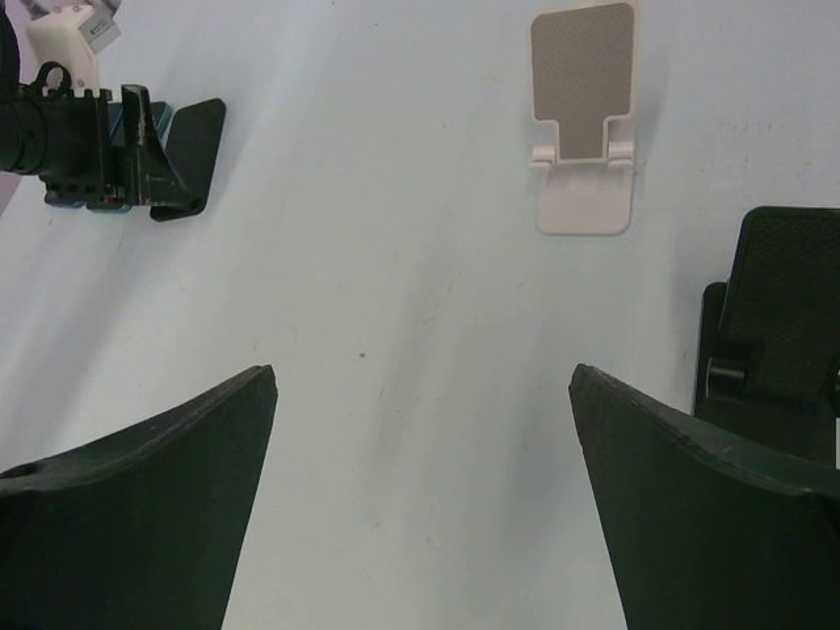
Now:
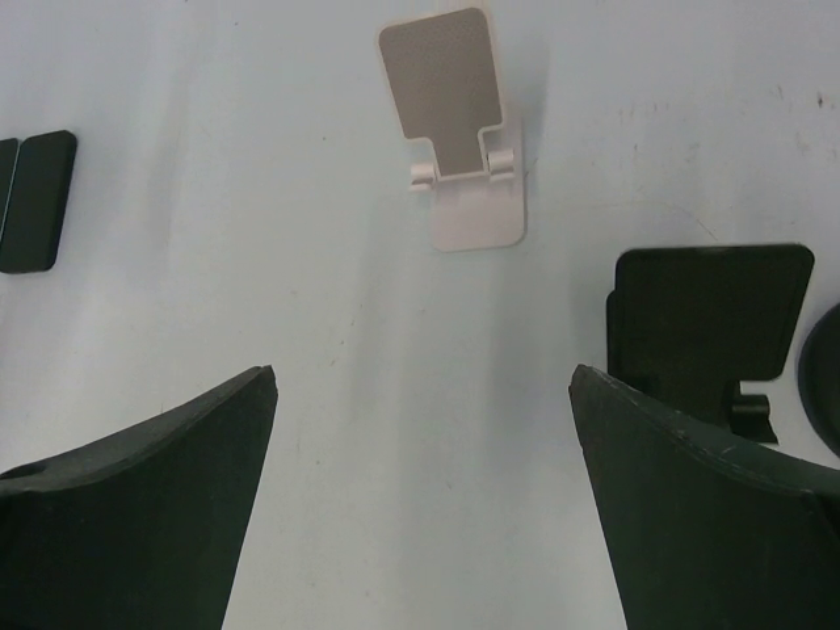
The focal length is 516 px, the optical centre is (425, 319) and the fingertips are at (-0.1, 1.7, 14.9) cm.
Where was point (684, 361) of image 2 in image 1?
[793, 327]
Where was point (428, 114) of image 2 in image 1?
[561, 99]
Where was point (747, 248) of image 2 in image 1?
out of view
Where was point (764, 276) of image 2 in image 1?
out of view
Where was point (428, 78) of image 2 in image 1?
[569, 65]
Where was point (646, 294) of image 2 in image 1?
[766, 253]
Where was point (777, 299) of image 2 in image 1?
out of view
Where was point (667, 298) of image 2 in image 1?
[787, 258]
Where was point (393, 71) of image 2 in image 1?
[537, 55]
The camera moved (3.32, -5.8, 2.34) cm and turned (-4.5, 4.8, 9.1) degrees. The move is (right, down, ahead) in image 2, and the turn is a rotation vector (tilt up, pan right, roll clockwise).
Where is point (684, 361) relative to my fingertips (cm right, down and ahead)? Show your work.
Match in image 1: (793, 327)
Lens distortion: small
With the camera's turn undone = (793, 327) rotated by (4.5, -4.8, -9.1) degrees = (727, 235)
Disparity in y = 235 − 361 = -126 px
Pixels from centre = 235 − 319 = -84 px
Depth = (focal length × move down − pixels from centre × move ahead) ÷ disparity = (516 × (-5.8) − (-84) × 2.34) ÷ (-126) = (-2992.8 − (-196.56)) ÷ (-126) = -2796.24 ÷ (-126) = 22.2 cm
Right of the camera = (x − centre x) × depth ÷ focal length = (684 − 425) × 22.2 ÷ 516 = 11.1 cm
Down from the camera = (y − centre y) × depth ÷ focal length = (361 − 319) × 22.2 ÷ 516 = 1.8 cm
From the fingertips = (right, down, depth) − fingertips = (11.1, 1.8, 22.2) − (-0.1, 1.7, 14.9) = (11.2, 0.1, 7.3) cm
Would the fingertips close on that exact spot? no
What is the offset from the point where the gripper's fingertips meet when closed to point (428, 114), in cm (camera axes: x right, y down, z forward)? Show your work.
Match in image 1: (561, 99)
Lens distortion: small
With the camera's turn undone = (561, 99) rotated by (4.5, -4.8, -9.1) degrees = (480, 37)
Disparity in y = 37 − 114 = -77 px
Pixels from centre = 37 − 319 = -282 px
Depth = (focal length × move down − pixels from centre × move ahead) ÷ disparity = (516 × (-5.8) − (-282) × 2.34) ÷ (-77) = (-2992.8 − (-659.88)) ÷ (-77) = -2332.92 ÷ (-77) = 30.3 cm
Right of the camera = (x − centre x) × depth ÷ focal length = (428 − 425) × 30.3 ÷ 516 = 0.2 cm
Down from the camera = (y − centre y) × depth ÷ focal length = (114 − 319) × 30.3 ÷ 516 = -12.0 cm
From the fingertips = (right, down, depth) − fingertips = (0.2, -12.0, 30.3) − (-0.1, 1.7, 14.9) = (0.3, -13.7, 15.4) cm
Would the fingertips close on that exact spot? no
